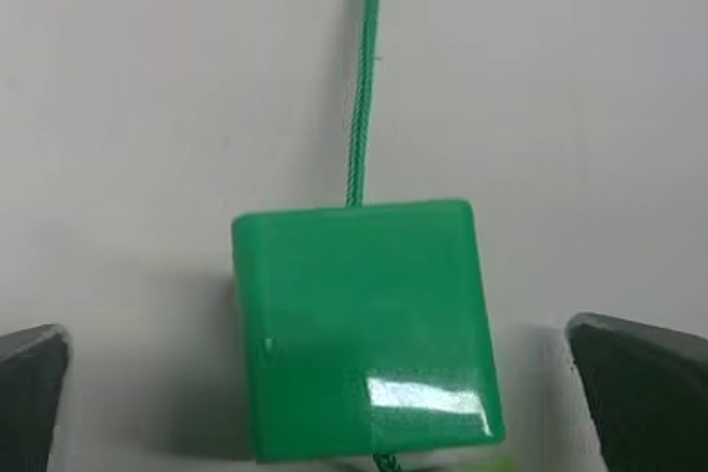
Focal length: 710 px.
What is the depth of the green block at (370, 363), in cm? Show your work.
Actual span ≈ 2.7 cm
Edge pixels: (356, 208), (378, 452)
Span in pixels = sqrt((378 - 356)^2 + (452 - 208)^2) = 245 px
Distance = focal length * actual span / span in pixels = 710 * 2.7 / 245 = 7.8 cm
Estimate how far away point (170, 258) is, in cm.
10.6
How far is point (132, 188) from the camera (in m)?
0.108
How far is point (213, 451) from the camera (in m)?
0.100
